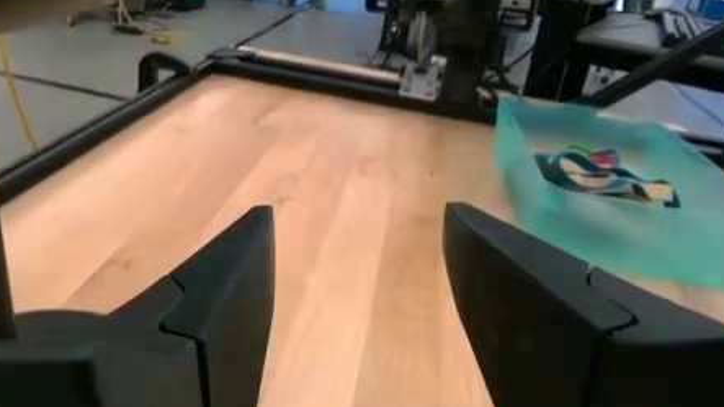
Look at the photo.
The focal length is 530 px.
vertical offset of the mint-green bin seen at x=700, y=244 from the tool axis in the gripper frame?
16.7 centimeters down.
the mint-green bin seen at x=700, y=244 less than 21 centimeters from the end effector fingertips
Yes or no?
No.
